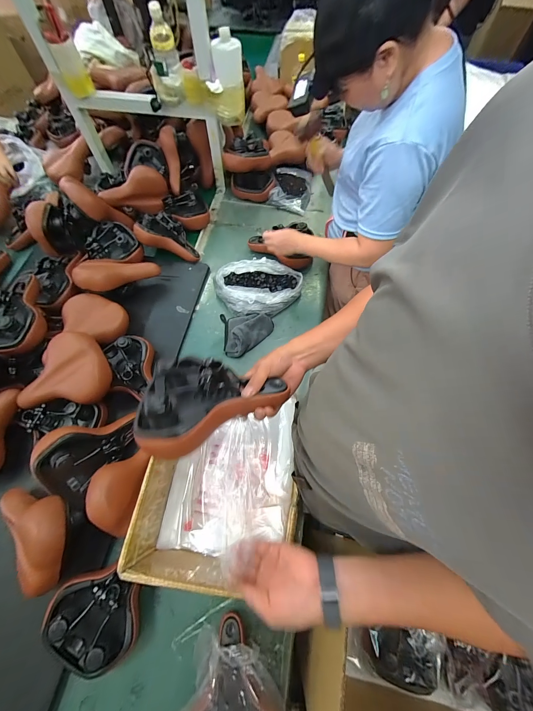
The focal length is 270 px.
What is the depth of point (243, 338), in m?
0.861
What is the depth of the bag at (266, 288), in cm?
95.5
